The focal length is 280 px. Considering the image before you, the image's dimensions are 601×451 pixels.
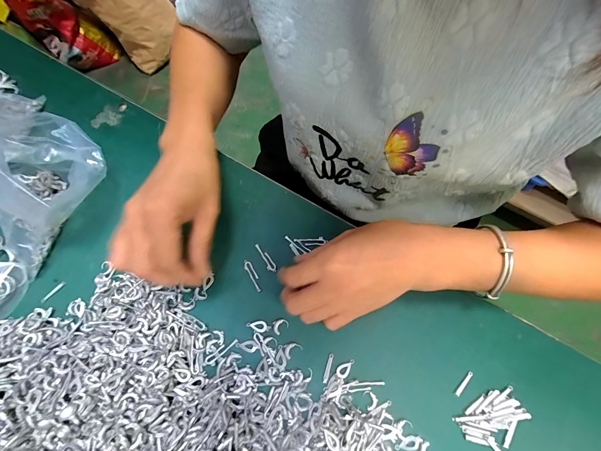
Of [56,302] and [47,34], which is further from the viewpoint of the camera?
[47,34]

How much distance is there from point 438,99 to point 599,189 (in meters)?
0.15

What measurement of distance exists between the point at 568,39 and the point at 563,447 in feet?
0.96

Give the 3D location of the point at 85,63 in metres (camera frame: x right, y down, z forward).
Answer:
(-1.055, -0.795, 1.393)

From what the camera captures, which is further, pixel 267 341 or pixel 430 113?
pixel 267 341

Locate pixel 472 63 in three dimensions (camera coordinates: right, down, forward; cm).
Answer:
(10.2, -9.6, 16.7)

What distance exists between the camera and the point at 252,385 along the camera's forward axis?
0.24 meters

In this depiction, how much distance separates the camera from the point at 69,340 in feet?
0.83

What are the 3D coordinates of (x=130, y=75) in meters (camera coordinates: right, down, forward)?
(-0.808, -0.715, 1.349)

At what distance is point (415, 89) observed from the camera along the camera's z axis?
18.3cm

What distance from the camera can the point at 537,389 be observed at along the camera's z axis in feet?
0.79

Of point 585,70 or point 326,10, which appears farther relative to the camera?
point 326,10

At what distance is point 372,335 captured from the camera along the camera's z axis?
0.26 m

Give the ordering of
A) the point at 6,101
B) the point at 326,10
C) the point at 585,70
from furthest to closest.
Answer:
1. the point at 6,101
2. the point at 326,10
3. the point at 585,70

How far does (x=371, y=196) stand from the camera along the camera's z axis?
302 mm

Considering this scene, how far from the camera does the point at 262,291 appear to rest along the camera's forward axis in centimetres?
27.3

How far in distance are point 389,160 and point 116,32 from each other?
1.61 meters

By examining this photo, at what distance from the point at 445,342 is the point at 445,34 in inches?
9.42

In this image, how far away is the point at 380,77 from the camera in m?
0.19

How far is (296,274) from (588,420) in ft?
0.88

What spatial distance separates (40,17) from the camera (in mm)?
1121

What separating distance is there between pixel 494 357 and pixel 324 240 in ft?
0.59

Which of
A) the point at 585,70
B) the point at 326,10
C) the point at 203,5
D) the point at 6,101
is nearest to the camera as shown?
the point at 585,70
